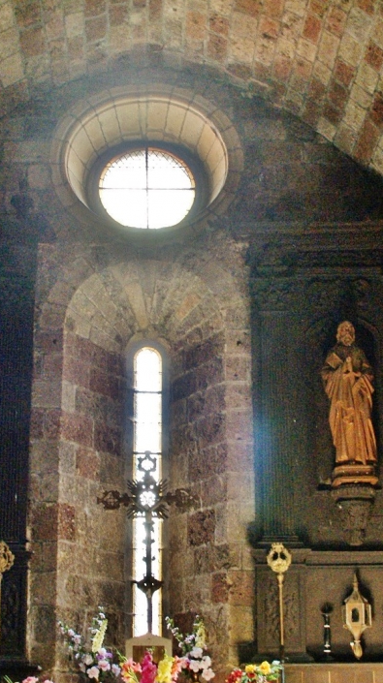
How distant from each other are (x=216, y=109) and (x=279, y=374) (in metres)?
2.76

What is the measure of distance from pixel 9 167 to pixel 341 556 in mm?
4827

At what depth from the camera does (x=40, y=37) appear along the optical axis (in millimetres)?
9968

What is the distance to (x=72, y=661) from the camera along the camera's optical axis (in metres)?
8.92

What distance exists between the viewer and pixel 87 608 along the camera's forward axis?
9.30 meters

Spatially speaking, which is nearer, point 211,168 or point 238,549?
point 238,549

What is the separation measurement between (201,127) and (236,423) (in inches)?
126

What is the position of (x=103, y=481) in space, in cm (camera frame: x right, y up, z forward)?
(-83, -131, 991)

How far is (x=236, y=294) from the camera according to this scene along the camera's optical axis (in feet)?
32.6

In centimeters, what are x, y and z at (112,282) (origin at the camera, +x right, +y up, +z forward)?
(-75, 56, 1022)

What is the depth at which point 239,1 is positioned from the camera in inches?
386

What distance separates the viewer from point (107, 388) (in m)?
10.3

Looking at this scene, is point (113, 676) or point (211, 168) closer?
point (113, 676)

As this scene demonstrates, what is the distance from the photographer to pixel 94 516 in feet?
31.8

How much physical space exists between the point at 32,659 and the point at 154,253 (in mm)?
3880

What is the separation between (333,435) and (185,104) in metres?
3.69

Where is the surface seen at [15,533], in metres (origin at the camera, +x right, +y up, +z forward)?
(-1.51, -1.65, 9.02)

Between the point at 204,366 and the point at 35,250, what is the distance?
1913 mm

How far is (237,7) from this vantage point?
986 cm

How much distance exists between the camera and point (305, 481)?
9.32 m
